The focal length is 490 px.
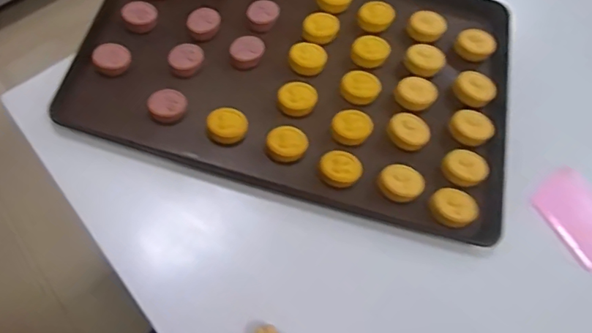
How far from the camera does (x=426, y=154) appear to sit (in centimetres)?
73.5

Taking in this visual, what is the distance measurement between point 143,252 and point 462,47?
1.808ft

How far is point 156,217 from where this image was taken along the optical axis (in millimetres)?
662

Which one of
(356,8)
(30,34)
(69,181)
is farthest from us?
(30,34)

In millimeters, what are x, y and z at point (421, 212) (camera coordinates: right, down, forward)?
(160, 59, 687)

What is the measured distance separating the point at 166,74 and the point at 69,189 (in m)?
0.225

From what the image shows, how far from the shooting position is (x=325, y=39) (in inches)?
29.57

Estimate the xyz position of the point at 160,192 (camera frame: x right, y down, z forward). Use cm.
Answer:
(-18.7, 3.5, 66.5)

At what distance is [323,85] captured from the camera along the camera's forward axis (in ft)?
2.434

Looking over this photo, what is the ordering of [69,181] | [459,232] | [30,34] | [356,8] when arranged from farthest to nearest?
[30,34] > [356,8] > [459,232] > [69,181]

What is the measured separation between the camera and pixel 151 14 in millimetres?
708

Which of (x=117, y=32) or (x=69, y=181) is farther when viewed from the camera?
(x=117, y=32)

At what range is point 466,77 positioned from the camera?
0.753 meters

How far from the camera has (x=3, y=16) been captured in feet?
5.350

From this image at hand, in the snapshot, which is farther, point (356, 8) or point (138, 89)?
point (356, 8)

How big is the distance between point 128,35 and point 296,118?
287 mm

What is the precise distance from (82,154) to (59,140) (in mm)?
37

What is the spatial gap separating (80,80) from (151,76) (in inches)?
4.21

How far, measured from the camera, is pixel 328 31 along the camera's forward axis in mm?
749

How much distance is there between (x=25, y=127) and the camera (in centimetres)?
63.1

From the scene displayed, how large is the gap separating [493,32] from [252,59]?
389 mm

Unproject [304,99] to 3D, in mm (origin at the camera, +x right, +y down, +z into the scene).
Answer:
(10, -93, 689)
